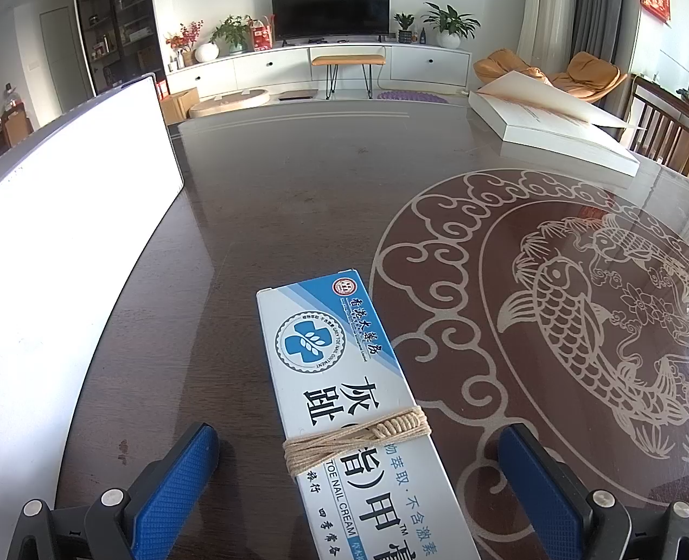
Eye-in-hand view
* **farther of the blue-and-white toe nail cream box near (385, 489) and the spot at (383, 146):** spot at (383, 146)
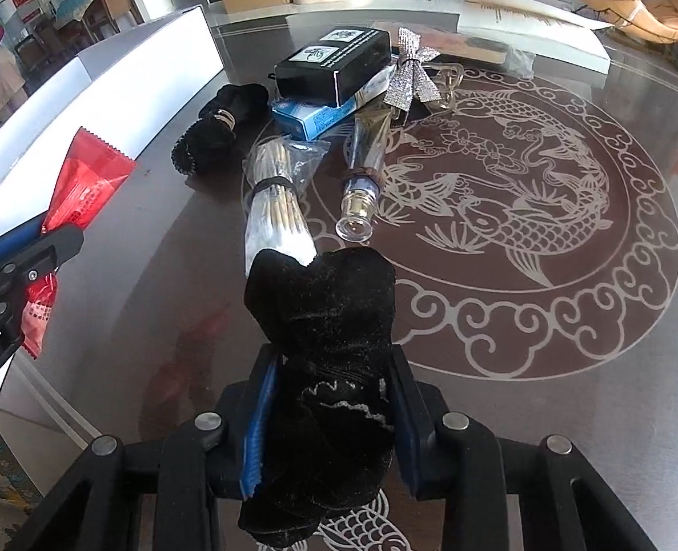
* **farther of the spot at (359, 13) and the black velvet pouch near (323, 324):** spot at (359, 13)
